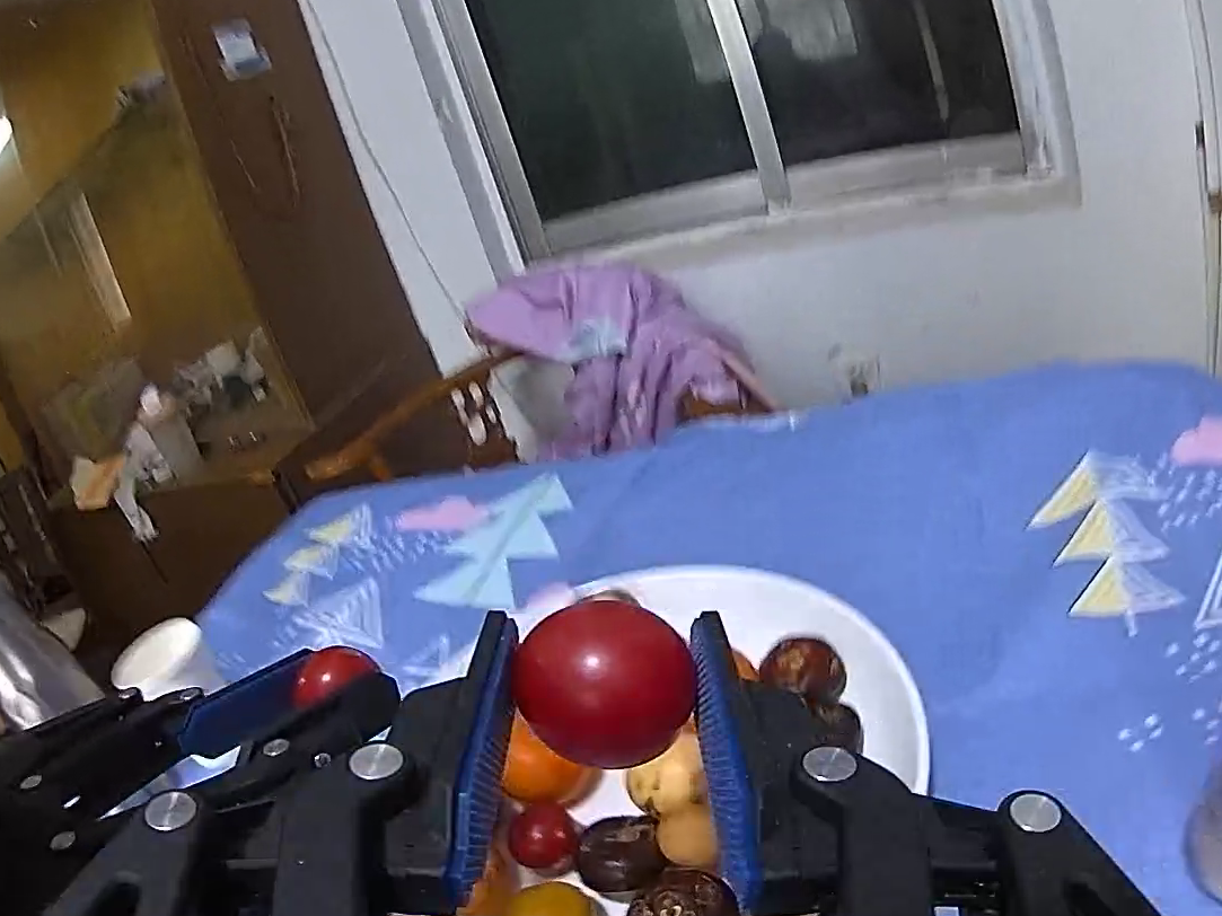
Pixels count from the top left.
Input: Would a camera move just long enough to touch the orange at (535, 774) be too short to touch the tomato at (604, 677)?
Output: no
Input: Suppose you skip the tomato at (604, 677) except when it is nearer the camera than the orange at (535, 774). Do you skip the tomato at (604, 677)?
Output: no
